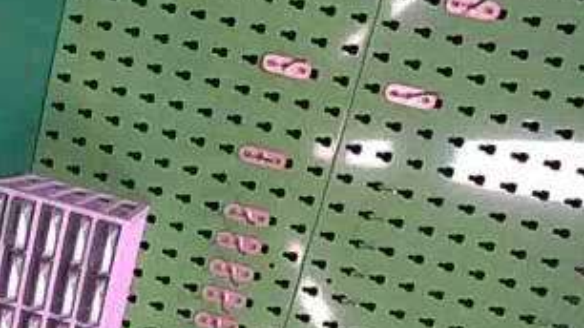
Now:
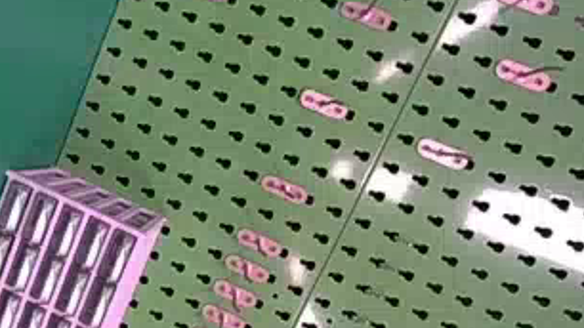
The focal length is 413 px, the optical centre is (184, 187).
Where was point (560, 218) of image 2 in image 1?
[533, 140]
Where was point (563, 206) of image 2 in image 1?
[534, 129]
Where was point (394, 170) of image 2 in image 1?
[366, 121]
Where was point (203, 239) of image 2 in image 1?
[190, 221]
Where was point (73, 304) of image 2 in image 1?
[68, 304]
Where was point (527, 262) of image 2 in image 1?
[510, 189]
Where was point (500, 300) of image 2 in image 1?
[491, 231]
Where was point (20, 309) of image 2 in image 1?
[15, 320]
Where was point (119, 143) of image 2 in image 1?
[90, 140]
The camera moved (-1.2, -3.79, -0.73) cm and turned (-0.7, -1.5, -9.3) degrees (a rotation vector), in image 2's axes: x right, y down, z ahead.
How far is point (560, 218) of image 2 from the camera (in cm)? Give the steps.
Same point in image 1: (533, 140)
Lens distortion: small
Without the rotation = (533, 140) rotated by (0.7, 1.5, 9.3) degrees = (556, 193)
Disparity in y = 193 − 218 = -25 px
Pixels from centre = 193 − 187 = 6 px
Depth = (focal length × move down − pixels from centre × move ahead) ÷ disparity = (413 × (-3.79) − 6 × (-0.73)) ÷ (-25) = (-1565.27 − (-4.38)) ÷ (-25) = -1560.89 ÷ (-25) = 62.4 cm
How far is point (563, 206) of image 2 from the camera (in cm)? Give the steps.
Same point in image 1: (534, 129)
Lens distortion: small
Without the rotation = (534, 129) rotated by (0.7, 1.5, 9.3) degrees = (559, 182)
Disparity in y = 182 − 206 = -24 px
Pixels from centre = 182 − 187 = -5 px
Depth = (focal length × move down − pixels from centre × move ahead) ÷ disparity = (413 × (-3.79) − (-5) × (-0.73)) ÷ (-24) = (-1565.27 − 3.65) ÷ (-24) = -1568.92 ÷ (-24) = 65.4 cm
